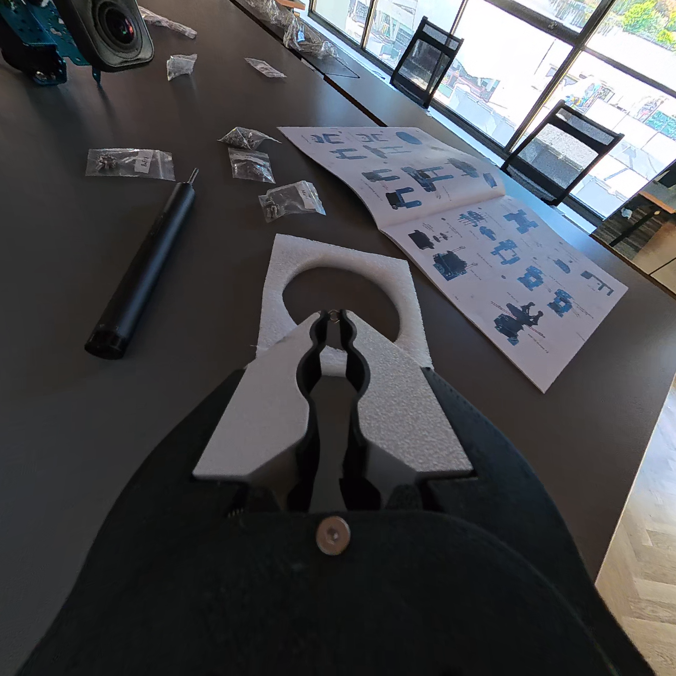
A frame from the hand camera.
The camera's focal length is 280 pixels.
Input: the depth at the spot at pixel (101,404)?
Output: around 5.5 in
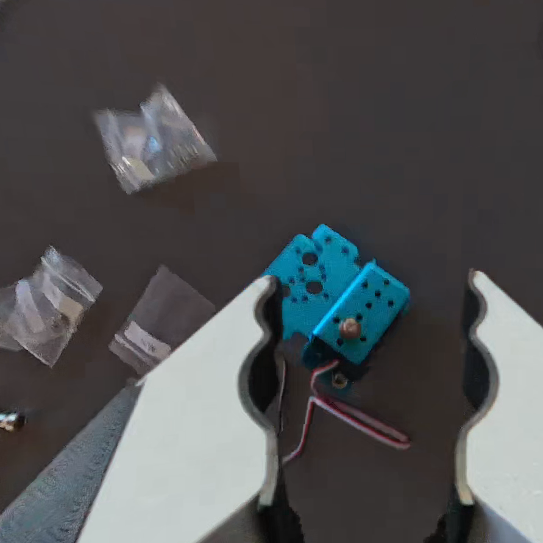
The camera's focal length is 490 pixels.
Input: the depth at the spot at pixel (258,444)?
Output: around 3.1 in
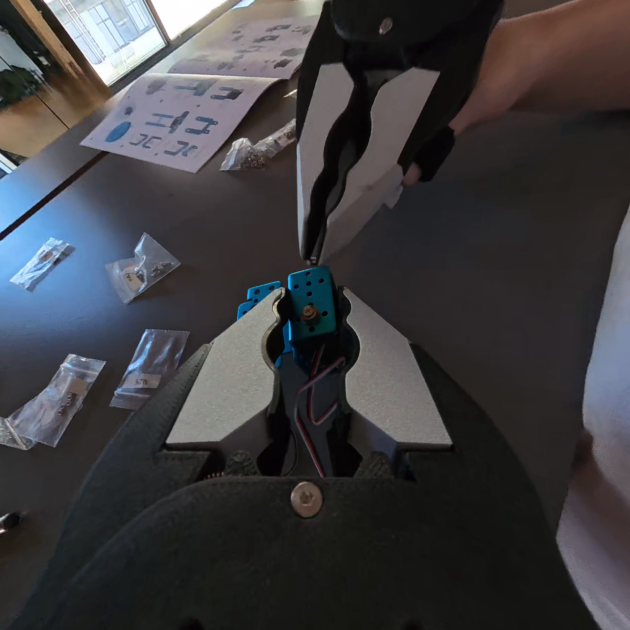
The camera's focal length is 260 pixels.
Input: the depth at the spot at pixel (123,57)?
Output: around 106.4 in
